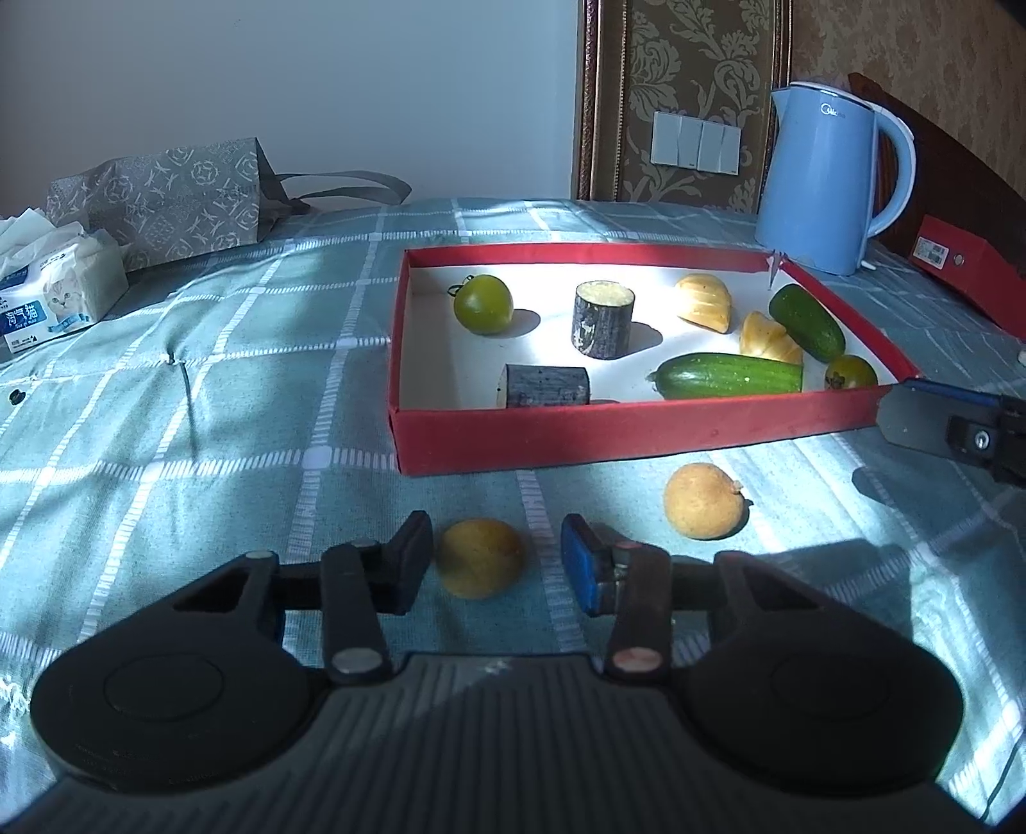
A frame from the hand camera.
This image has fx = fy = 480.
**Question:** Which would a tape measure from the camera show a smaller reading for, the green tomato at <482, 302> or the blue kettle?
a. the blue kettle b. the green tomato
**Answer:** b

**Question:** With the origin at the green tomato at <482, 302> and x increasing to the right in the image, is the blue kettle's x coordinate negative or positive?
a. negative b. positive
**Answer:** b

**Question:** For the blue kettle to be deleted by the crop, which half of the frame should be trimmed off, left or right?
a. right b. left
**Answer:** a

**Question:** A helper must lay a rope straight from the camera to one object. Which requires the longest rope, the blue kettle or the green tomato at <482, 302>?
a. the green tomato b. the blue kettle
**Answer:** b

